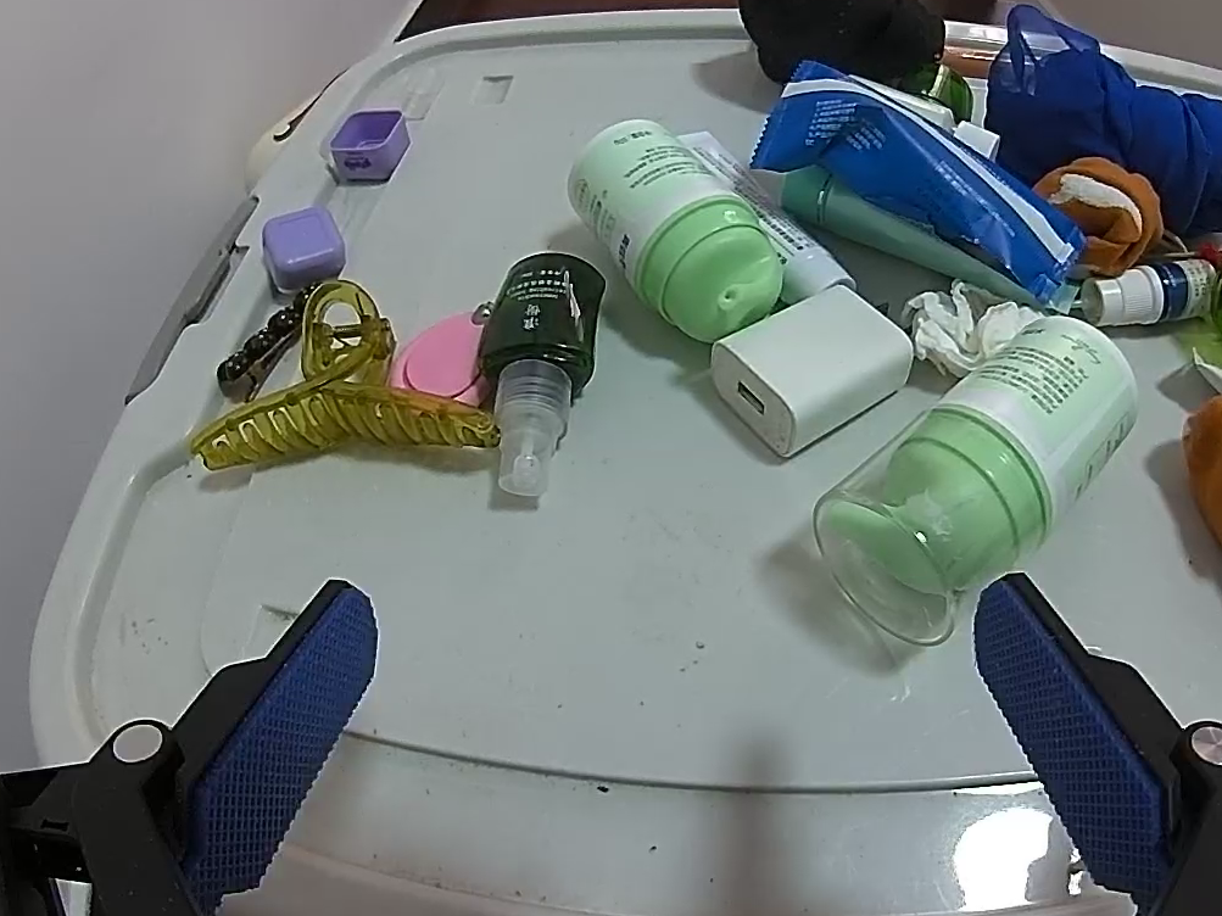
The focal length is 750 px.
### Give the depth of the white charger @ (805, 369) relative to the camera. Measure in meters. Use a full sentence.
The white charger @ (805, 369) is at a depth of 0.222m.

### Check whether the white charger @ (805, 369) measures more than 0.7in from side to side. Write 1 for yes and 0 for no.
1

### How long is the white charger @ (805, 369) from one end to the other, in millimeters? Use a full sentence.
The overall length of the white charger @ (805, 369) works out to 59mm.

